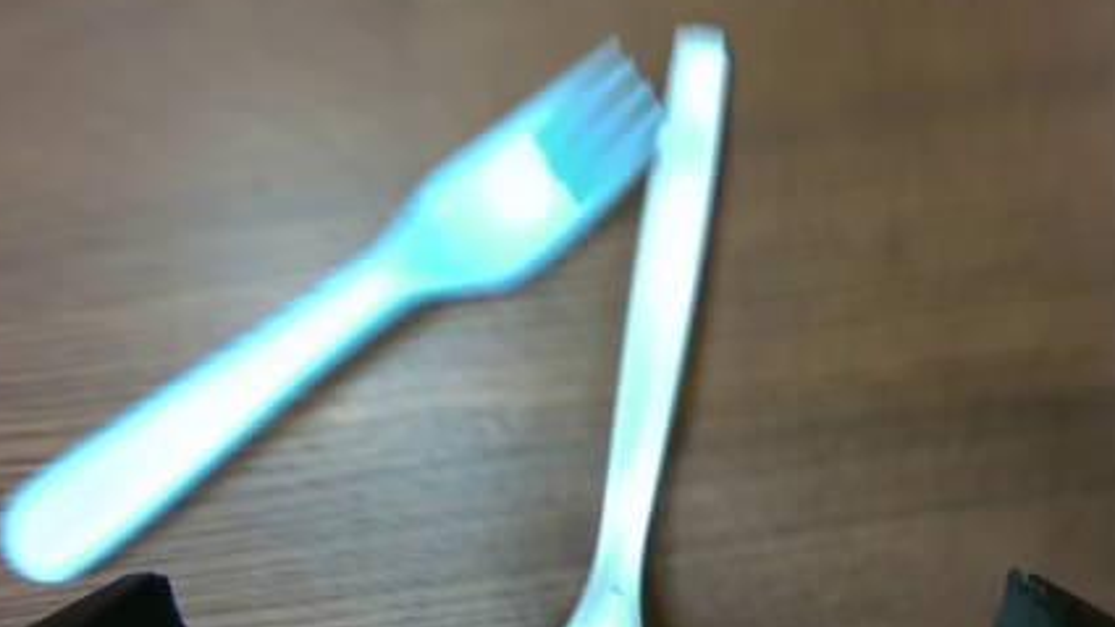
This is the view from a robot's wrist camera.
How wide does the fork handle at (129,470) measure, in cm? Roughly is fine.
About 2 cm.
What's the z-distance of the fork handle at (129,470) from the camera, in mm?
About 173 mm.
